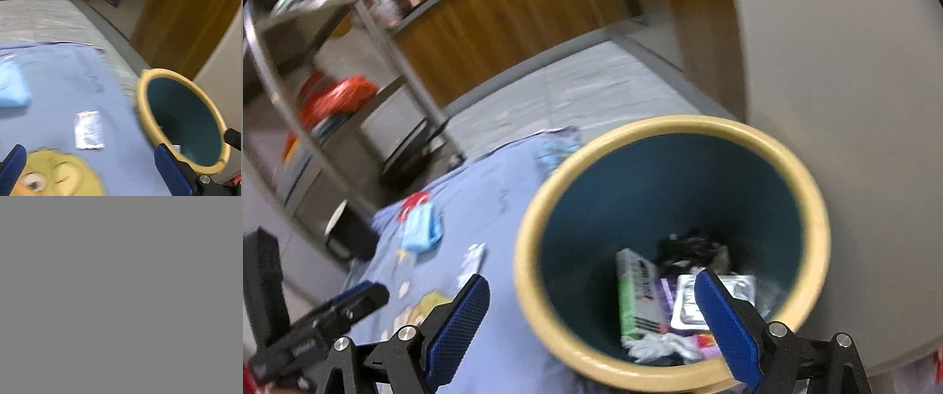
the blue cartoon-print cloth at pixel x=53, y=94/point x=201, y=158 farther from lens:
point x=201, y=158
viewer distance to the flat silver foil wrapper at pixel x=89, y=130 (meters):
0.216
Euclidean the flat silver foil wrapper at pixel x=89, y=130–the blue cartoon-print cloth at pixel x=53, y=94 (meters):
0.084
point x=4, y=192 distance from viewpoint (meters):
0.058
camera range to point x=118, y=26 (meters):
0.863
